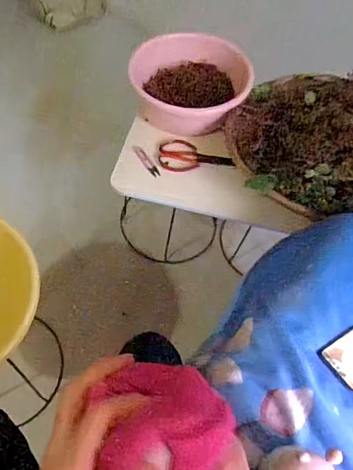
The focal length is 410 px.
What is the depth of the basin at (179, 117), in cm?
110.0
